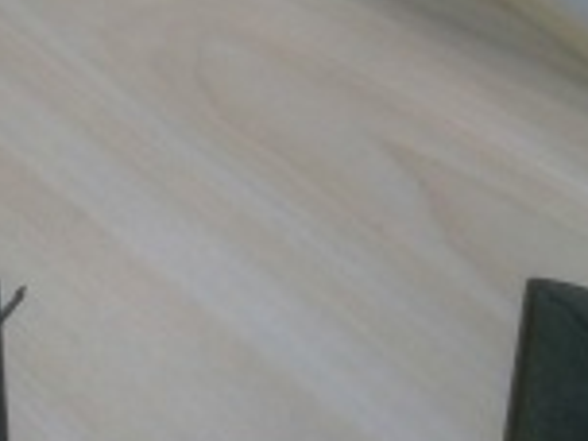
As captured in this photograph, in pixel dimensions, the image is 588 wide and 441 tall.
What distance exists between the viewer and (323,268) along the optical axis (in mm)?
209

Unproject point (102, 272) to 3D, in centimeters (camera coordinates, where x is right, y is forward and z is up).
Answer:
(-4.9, 21.0, -1.3)

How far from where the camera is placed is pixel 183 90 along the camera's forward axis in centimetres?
24.9

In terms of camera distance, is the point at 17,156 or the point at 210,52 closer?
the point at 17,156

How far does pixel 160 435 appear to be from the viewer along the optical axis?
183mm

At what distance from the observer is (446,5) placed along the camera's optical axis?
0.27 metres

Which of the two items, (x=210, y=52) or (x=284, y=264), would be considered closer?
(x=284, y=264)

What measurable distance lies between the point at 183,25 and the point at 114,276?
95mm

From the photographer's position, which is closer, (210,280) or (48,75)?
(210,280)

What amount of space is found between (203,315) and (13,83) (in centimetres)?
10.6

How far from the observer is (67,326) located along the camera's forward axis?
0.660ft

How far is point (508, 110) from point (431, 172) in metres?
0.03

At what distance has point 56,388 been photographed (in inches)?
7.52

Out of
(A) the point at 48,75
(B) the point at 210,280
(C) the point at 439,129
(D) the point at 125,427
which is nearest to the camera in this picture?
(D) the point at 125,427

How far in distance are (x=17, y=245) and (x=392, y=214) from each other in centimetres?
9.8

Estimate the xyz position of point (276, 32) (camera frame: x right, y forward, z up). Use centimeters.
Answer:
(-0.6, 26.1, 5.7)

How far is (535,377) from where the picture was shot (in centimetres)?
10.0

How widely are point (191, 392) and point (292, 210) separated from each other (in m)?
0.06

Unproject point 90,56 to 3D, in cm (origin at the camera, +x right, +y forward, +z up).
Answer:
(-6.4, 26.0, 5.1)

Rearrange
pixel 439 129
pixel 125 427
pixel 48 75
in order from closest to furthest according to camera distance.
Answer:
1. pixel 125 427
2. pixel 439 129
3. pixel 48 75

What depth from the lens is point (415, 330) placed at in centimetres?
19.8

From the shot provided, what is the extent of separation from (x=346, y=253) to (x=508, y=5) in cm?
10.0

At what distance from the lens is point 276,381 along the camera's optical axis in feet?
0.63
